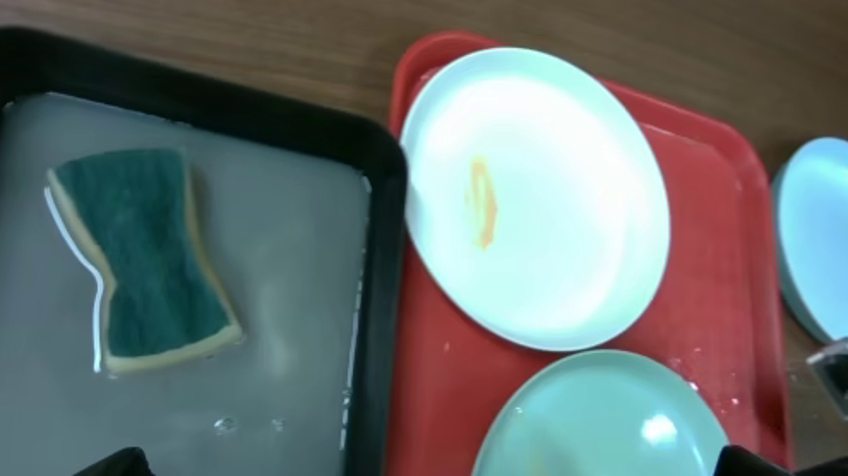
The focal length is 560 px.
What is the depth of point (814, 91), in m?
0.497
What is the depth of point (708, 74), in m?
0.444
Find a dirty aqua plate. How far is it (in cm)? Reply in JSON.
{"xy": [607, 440], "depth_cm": 32.9}
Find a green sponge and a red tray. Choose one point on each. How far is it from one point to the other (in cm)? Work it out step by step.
Green sponge: pixel (122, 192), depth ≈ 23.1 cm
Red tray: pixel (710, 331), depth ≈ 38.2 cm
Offset across the image ≈ 32.9 cm
Depth offset = 38.2 - 23.1 = 15.1 cm
Distance = sqrt(offset across the image^2 + depth offset^2) = sqrt(32.9^2 + 15.1^2) = 36.2 cm
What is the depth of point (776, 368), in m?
0.388
